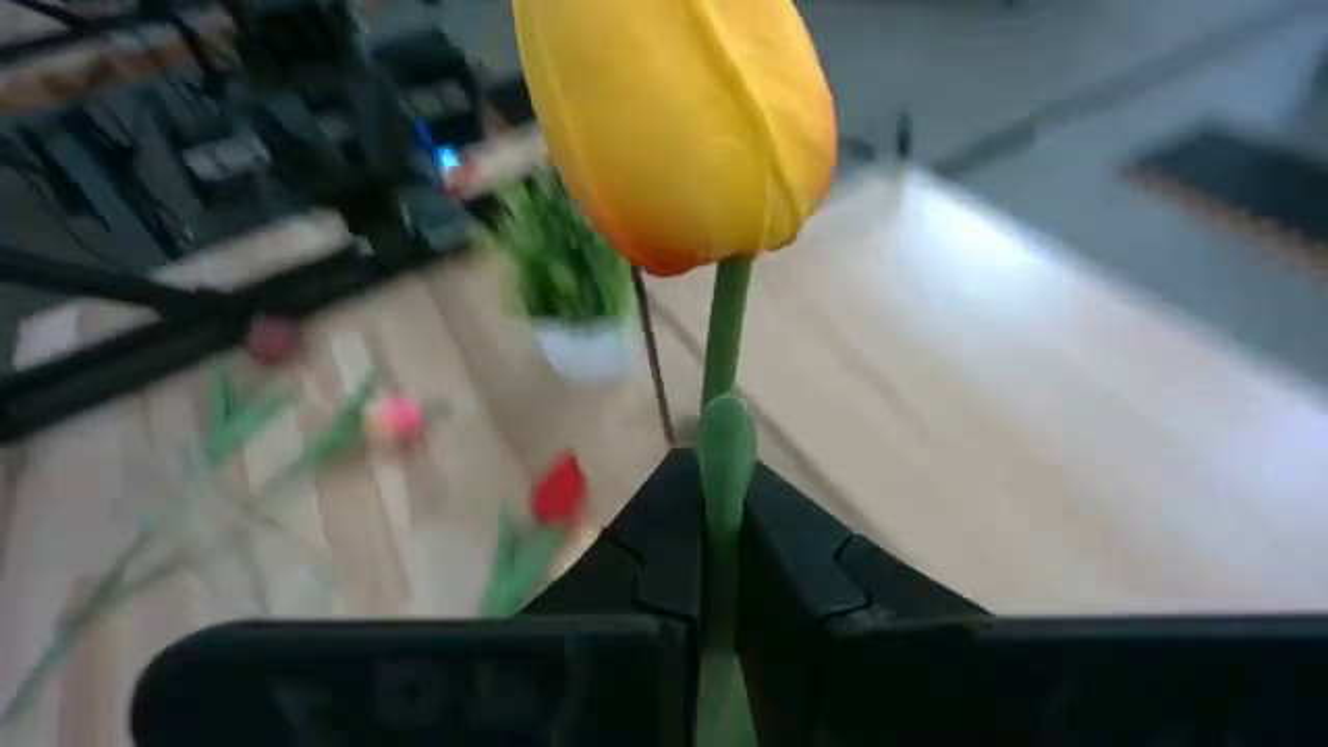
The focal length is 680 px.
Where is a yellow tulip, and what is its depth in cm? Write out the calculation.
Position in the image: (679, 92)
Opposite edges: (546, 137), (835, 137)
Span in the image = 835 - 546 = 289 px
True span ~ 3.8 cm
Distance = focal length * true span / span in the image = 680 * 3.8 / 289 = 8.9 cm
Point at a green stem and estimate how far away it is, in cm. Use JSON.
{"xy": [735, 268], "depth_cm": 9.4}
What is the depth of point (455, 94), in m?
0.471
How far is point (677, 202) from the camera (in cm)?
8.6
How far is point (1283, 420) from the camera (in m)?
0.281
